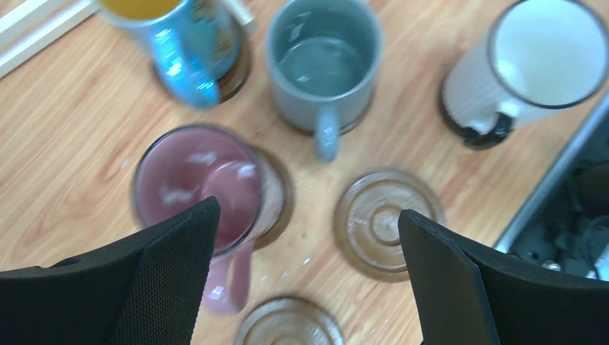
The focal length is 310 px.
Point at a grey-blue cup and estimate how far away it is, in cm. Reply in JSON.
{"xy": [324, 35], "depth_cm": 30.1}
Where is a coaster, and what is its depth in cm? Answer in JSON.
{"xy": [388, 192], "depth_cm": 31.0}
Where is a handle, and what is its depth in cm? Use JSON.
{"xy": [187, 79], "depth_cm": 23.1}
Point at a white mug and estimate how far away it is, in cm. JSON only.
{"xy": [533, 68], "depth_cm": 25.9}
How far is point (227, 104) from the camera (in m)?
0.333
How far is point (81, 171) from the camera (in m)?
0.329
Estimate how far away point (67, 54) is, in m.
0.344
